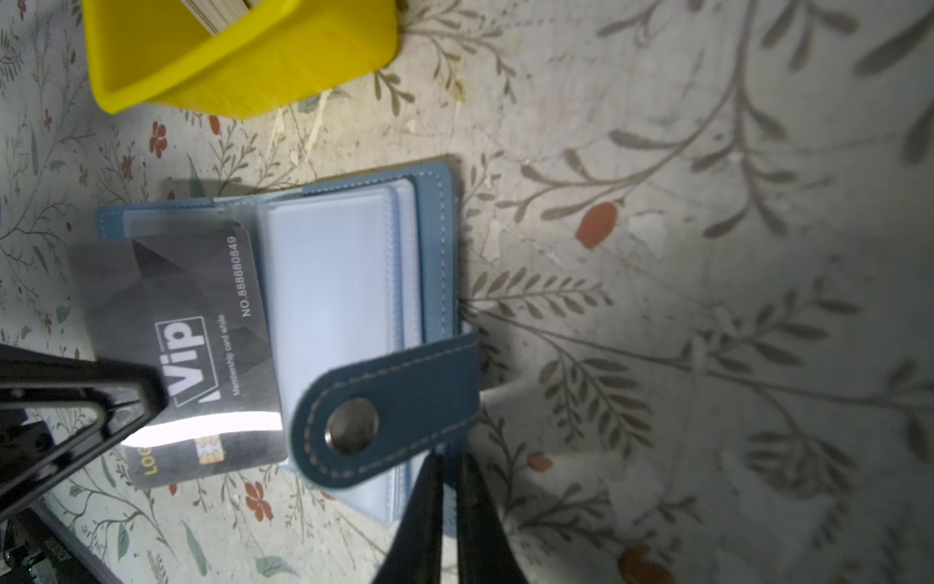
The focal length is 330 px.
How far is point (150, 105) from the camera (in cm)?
16.3
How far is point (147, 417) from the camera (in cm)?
11.0
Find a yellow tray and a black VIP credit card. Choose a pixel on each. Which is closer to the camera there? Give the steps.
Yellow tray: at (299, 45), depth ≈ 7.9 cm
Black VIP credit card: at (170, 290), depth ≈ 10.6 cm
Compare the depths: 7.9 < 10.6
Closer: yellow tray
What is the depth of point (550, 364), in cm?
8.7
